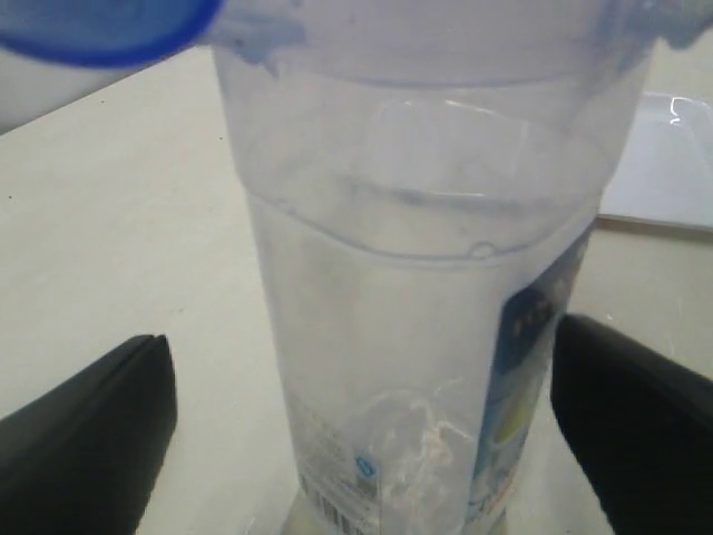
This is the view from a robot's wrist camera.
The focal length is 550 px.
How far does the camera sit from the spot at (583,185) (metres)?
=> around 0.342 metres
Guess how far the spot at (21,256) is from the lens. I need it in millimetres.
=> around 299 millimetres
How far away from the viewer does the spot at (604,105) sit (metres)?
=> around 0.429 metres
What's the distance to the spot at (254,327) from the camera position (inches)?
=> around 9.9 inches
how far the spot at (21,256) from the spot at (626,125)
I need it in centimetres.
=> around 40.6 centimetres
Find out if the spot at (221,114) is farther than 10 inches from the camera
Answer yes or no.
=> yes
